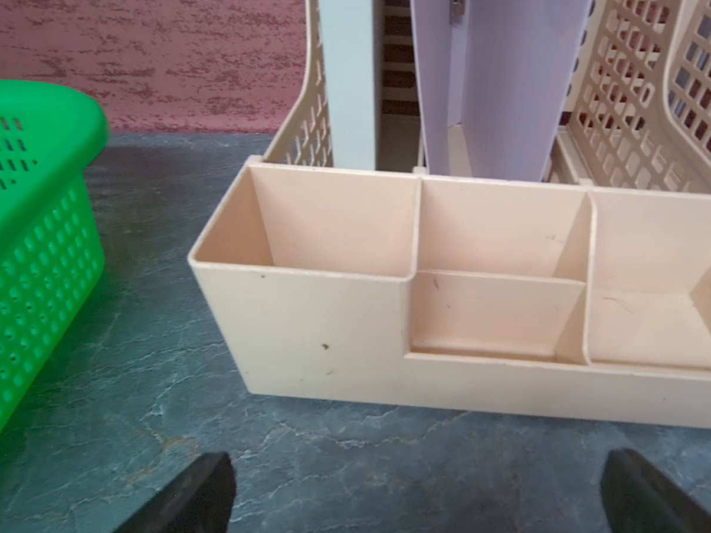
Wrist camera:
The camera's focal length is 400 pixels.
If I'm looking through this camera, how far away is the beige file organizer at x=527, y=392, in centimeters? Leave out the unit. 17.9
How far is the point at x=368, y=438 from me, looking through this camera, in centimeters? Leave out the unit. 20.0
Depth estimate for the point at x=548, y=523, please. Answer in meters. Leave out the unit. 0.166
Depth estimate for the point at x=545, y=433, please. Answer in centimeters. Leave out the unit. 19.1
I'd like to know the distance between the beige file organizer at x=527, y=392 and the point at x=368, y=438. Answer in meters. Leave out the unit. 0.080
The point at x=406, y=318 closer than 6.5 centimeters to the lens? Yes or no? no
